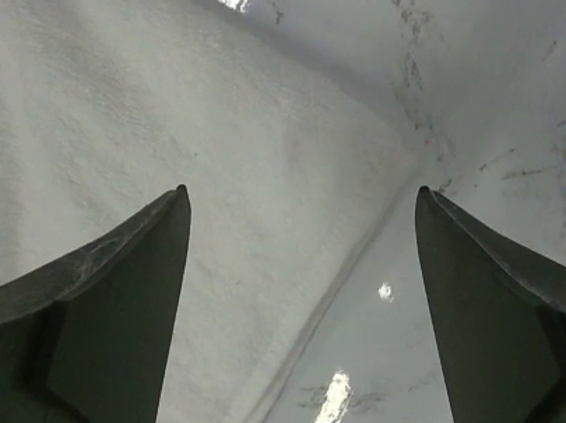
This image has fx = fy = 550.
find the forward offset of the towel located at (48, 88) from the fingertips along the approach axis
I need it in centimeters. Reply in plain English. Moving straight along its axis, the tool tip reaches the level of the towel located at (48, 88) after 8.0 centimeters.
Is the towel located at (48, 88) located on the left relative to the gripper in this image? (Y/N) Y
